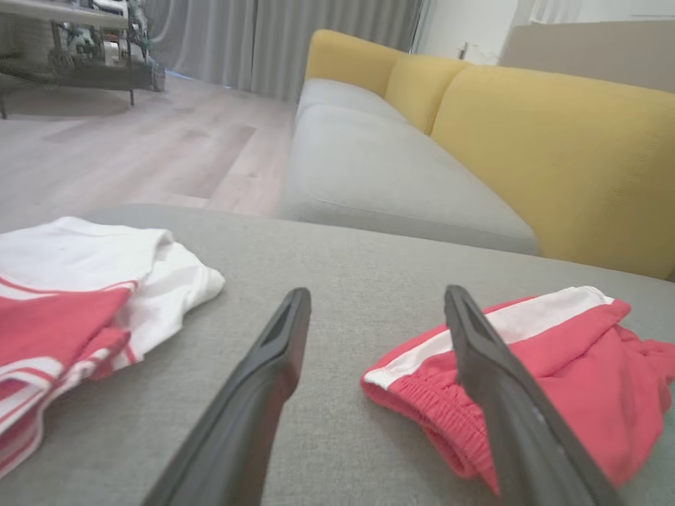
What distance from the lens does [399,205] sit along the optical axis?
0.650 m

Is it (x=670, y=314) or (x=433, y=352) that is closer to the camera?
(x=433, y=352)

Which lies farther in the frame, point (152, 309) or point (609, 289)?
point (609, 289)

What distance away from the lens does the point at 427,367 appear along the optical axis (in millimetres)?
218

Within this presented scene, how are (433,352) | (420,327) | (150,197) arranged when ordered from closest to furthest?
(433,352), (420,327), (150,197)

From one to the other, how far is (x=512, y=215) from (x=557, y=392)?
620 millimetres

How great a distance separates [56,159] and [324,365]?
145.8 cm

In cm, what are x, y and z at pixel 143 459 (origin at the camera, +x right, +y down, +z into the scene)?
(-10.1, 10.8, 18.8)

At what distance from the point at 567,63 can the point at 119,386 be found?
1.519 meters

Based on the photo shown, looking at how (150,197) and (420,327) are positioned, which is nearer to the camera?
(420,327)

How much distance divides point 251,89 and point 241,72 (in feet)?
0.504

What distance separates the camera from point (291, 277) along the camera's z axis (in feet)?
1.100

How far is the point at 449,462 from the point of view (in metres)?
0.202

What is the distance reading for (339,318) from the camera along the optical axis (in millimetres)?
298

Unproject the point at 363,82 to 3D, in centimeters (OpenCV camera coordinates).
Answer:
(18.0, -120.1, 237.0)

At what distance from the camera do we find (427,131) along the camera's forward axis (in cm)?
152.6

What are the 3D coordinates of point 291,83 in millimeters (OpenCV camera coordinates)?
(-419, -1536, 3101)

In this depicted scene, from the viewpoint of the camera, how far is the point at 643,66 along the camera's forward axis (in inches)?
32.78

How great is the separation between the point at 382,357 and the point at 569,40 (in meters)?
1.462

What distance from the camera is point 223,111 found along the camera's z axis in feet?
7.498

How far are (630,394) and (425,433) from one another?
15.4 cm

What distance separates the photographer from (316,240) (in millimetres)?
408

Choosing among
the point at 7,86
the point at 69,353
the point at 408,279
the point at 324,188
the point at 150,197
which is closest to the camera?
the point at 69,353
